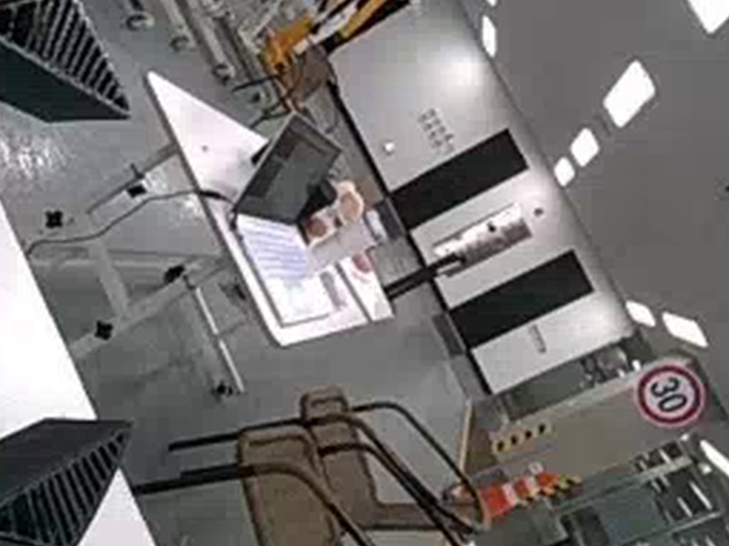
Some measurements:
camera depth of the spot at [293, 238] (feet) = 5.0
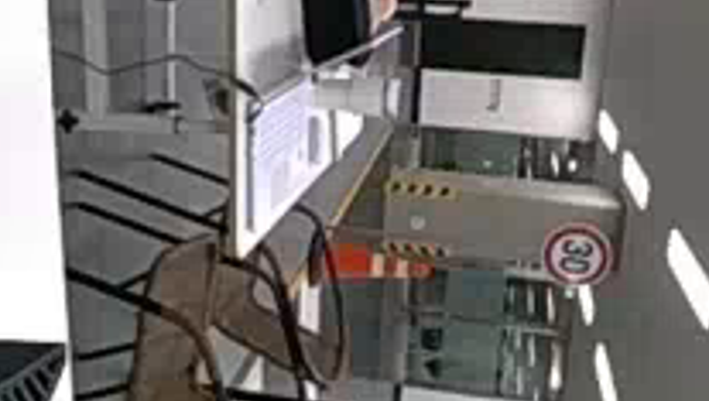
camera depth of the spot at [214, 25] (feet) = 9.6
